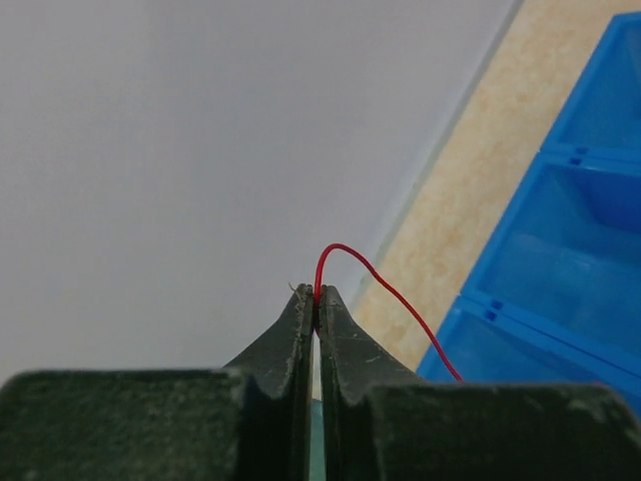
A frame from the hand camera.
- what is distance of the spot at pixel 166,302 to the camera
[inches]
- 19.5 inches
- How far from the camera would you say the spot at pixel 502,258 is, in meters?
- 0.390 meters
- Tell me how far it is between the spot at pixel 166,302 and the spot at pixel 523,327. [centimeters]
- 37.0 centimeters
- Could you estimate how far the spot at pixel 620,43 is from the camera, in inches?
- 15.8 inches
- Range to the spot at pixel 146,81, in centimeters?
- 42.7 centimeters
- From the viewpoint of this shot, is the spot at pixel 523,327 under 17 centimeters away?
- No
